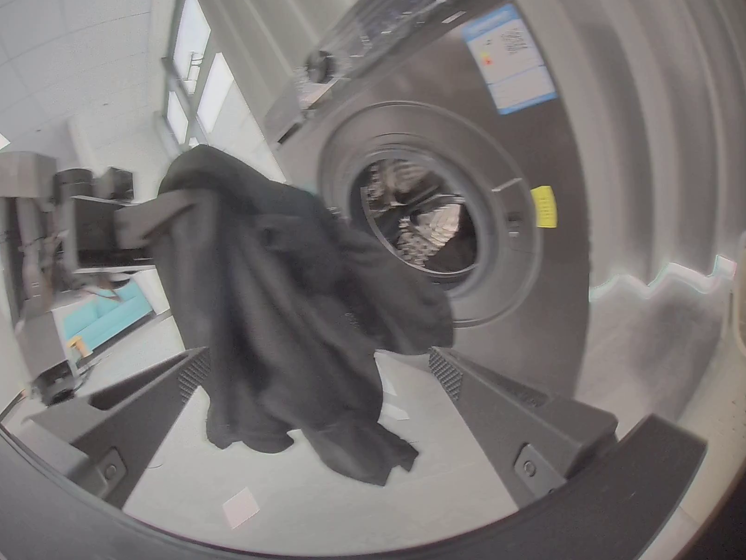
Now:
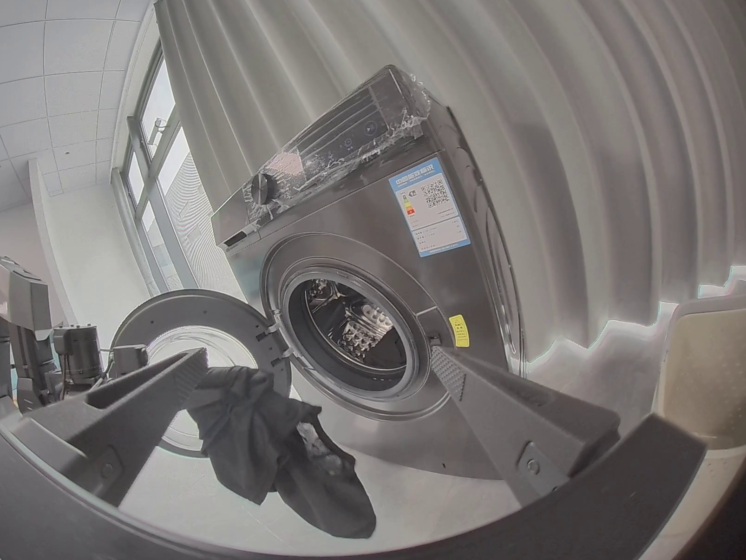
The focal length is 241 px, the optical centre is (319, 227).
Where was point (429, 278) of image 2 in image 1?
[511, 140]
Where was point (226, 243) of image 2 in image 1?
[279, 141]
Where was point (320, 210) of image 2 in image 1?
[384, 77]
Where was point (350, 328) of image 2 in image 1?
[405, 239]
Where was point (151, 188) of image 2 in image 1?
[193, 125]
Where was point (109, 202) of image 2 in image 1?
[154, 146]
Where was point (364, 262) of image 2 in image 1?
[435, 131]
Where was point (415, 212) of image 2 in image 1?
[492, 62]
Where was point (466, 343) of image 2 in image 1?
[551, 223]
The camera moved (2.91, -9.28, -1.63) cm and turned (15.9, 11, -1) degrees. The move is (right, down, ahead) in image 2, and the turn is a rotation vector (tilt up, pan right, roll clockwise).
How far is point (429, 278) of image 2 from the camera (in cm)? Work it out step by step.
Match in image 1: (511, 140)
Lens distortion: too large to triangulate
Estimated depth: about 29.8 cm
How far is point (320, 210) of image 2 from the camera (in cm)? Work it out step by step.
Match in image 1: (384, 77)
Lens distortion: too large to triangulate
Estimated depth: about 37.7 cm
